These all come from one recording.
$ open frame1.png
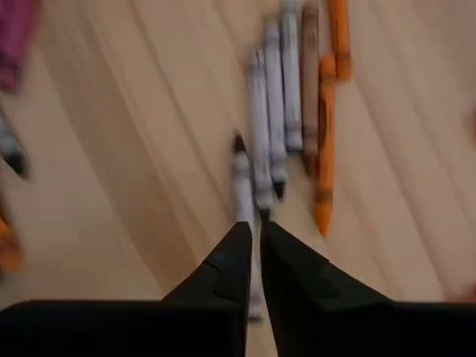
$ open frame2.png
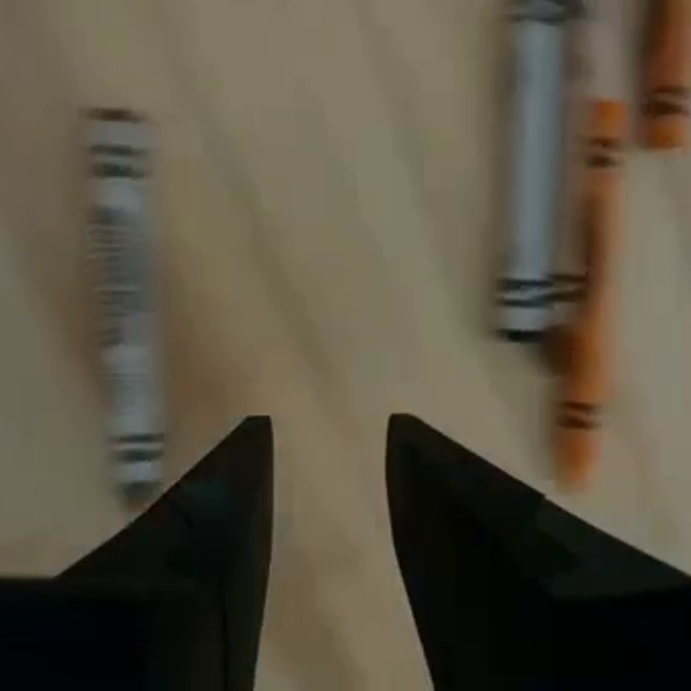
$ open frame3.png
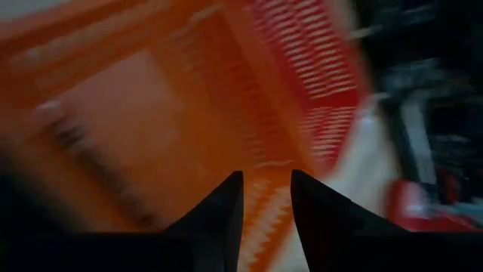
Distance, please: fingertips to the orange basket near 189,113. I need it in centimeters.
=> Around 8.4 centimetres.
